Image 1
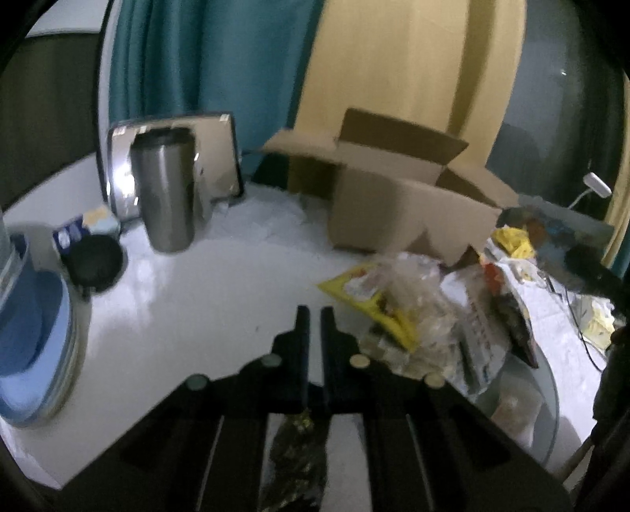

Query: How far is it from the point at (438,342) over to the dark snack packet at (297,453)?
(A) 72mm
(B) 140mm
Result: B
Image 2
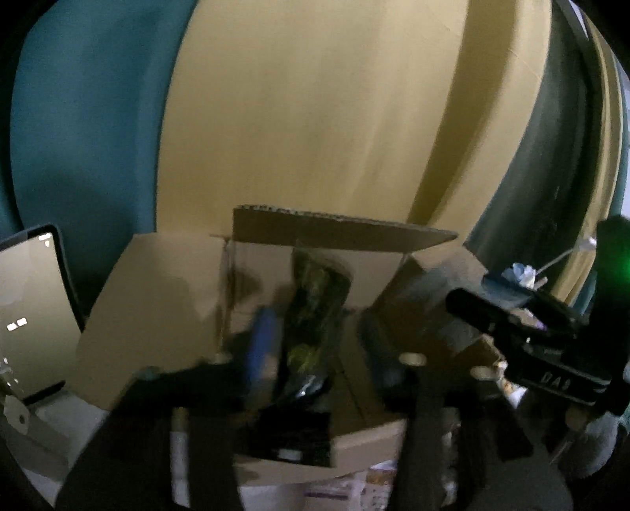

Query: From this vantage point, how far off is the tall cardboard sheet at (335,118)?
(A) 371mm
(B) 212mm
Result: B
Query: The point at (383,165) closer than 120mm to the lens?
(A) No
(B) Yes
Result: A
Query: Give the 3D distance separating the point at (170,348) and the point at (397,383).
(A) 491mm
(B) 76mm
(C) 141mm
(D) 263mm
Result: C
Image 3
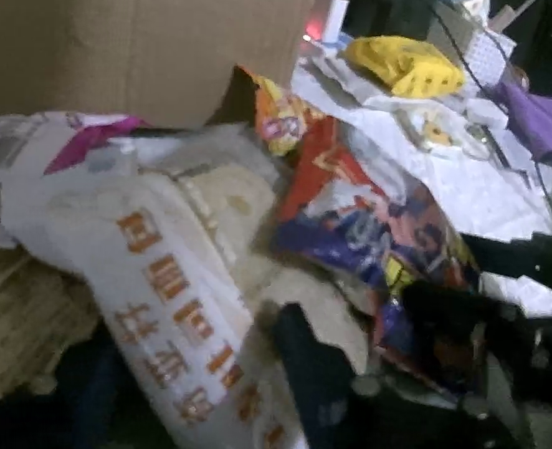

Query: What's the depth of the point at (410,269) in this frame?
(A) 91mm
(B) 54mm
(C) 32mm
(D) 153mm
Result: D
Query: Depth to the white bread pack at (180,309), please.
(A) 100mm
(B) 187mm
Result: A
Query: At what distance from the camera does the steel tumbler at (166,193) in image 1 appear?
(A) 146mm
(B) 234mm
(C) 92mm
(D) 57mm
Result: B
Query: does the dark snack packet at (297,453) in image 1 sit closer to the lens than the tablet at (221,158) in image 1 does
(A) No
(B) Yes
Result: B
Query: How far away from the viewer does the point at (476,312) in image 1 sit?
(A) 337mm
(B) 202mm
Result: B
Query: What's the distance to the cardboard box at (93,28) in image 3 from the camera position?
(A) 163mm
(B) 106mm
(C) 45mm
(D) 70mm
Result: A
